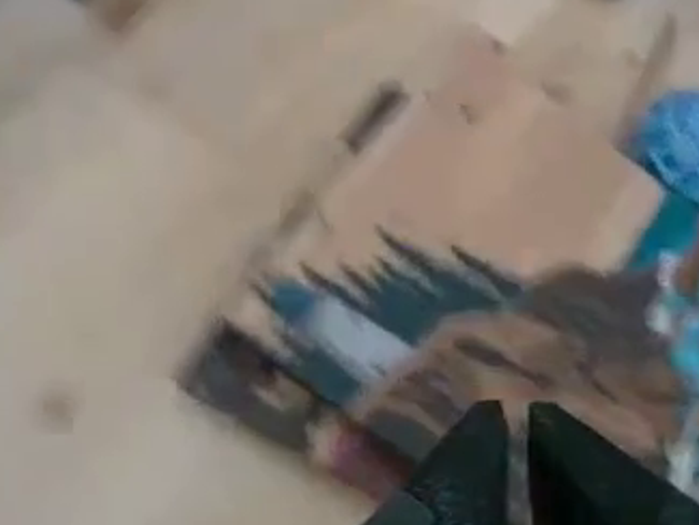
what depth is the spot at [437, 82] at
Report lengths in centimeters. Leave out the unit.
29.0

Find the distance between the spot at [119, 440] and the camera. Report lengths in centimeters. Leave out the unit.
25.8

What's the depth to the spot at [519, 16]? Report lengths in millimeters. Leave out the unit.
363

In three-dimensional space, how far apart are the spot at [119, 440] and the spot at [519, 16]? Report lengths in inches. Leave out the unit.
10.9

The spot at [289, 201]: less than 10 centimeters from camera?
No.

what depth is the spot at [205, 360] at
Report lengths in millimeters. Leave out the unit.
250

